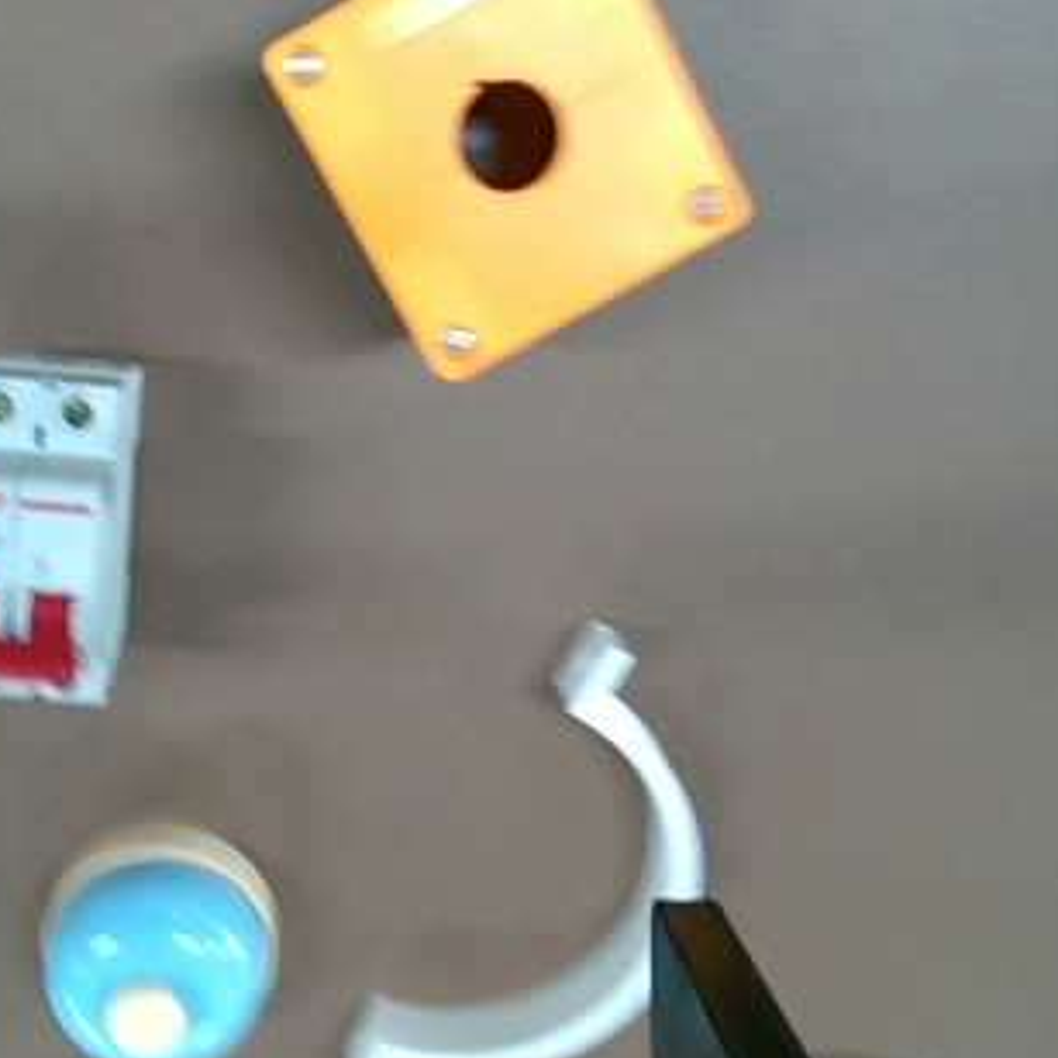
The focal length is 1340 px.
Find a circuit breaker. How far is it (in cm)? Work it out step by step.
Pixel: (29, 594)
Edge pixels: (20, 696), (42, 355)
Span in the image = √((42 − 20)² + (696 − 355)²) = 342 px
Actual span ≈ 7.9 cm
Distance = focal length × actual span / span in the image = 1340 × 7.9 / 342 = 31.0 cm
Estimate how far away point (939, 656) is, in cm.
36.6
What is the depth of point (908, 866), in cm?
38.2
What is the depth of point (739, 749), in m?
0.371
